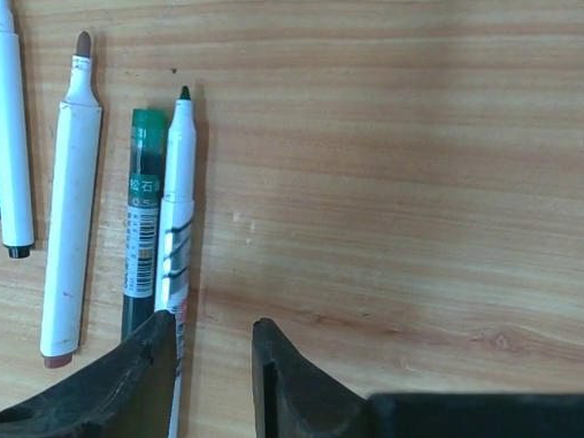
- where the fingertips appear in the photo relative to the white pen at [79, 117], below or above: below
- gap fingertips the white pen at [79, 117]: 2.9 in
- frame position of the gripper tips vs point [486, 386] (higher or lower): higher
